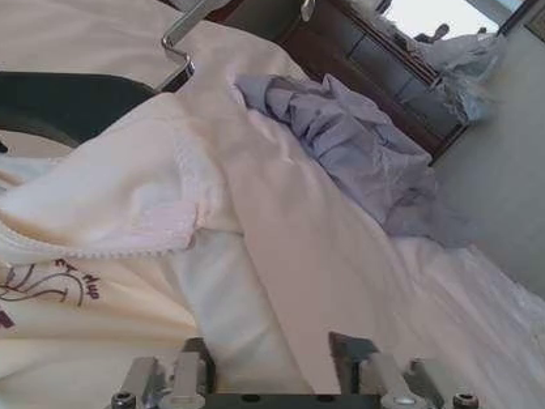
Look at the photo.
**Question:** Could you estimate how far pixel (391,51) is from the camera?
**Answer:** 2.74m

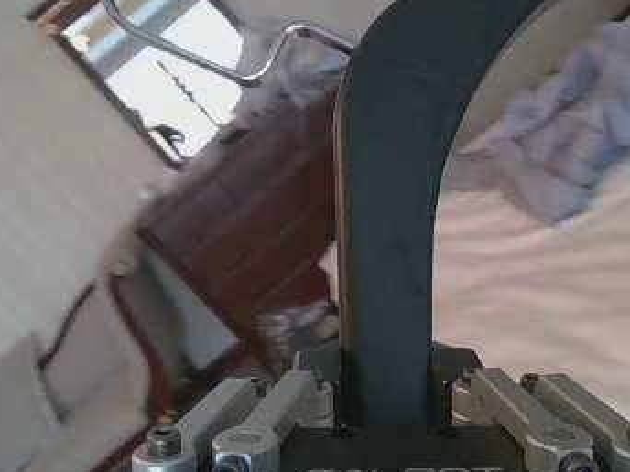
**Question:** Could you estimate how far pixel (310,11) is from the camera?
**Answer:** 3.29m

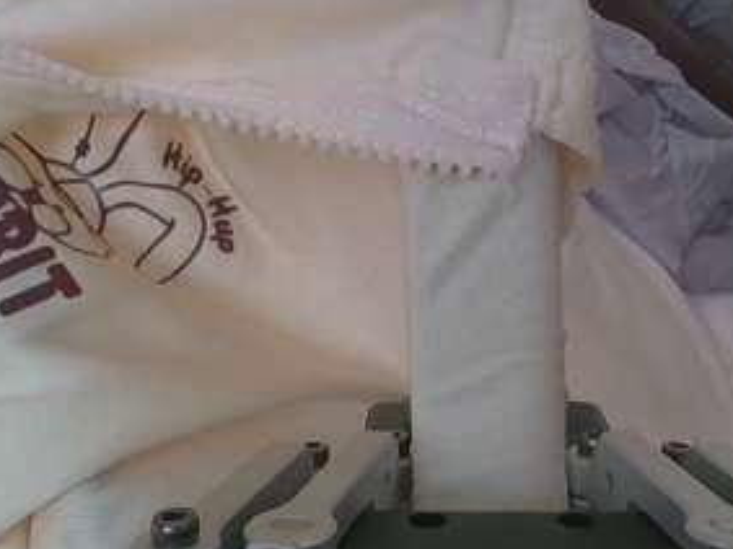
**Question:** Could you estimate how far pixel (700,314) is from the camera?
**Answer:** 0.90m

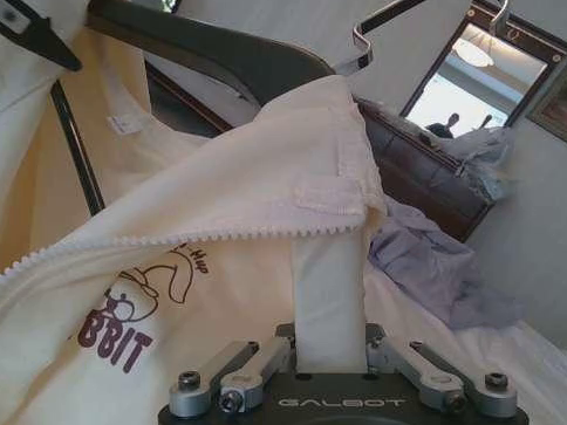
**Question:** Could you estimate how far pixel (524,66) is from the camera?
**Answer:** 2.91m

